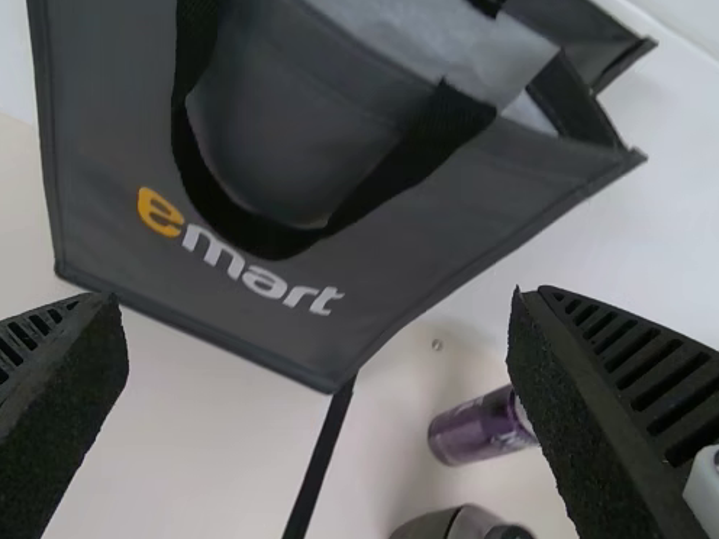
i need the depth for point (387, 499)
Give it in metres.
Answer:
0.553 m from the camera.
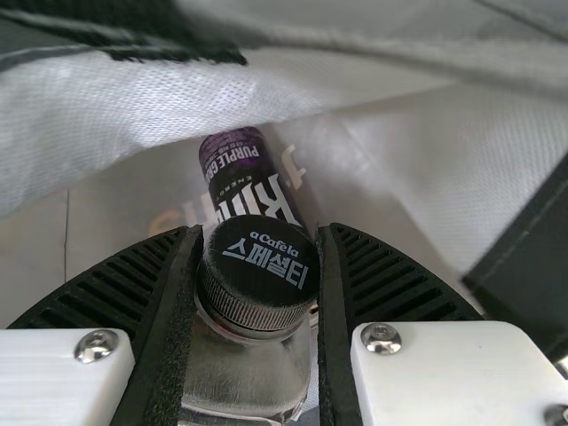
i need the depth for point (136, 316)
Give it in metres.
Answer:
0.078 m from the camera.
